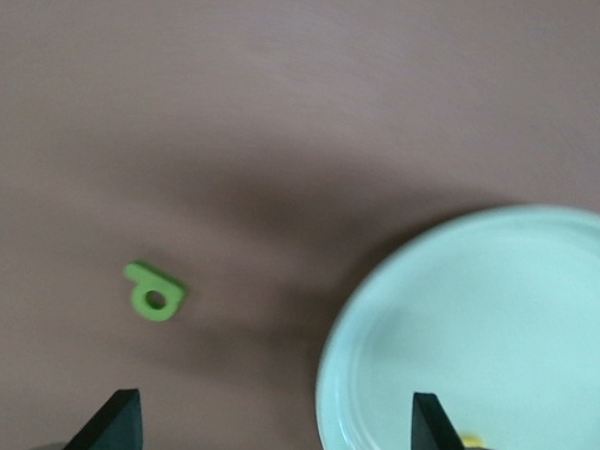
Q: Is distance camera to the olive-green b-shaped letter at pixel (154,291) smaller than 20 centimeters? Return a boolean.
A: False
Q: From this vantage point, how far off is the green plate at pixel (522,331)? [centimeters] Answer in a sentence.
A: The estimated depth of the green plate at pixel (522,331) from the camera is 23.7 centimeters.
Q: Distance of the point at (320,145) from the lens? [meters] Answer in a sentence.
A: From the lens, the point at (320,145) is about 0.225 meters away.
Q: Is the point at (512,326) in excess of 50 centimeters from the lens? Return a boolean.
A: False
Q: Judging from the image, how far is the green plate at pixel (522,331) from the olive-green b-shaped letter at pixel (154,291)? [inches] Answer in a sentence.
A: The distance separating the green plate at pixel (522,331) and the olive-green b-shaped letter at pixel (154,291) is roughly 7.6 inches.
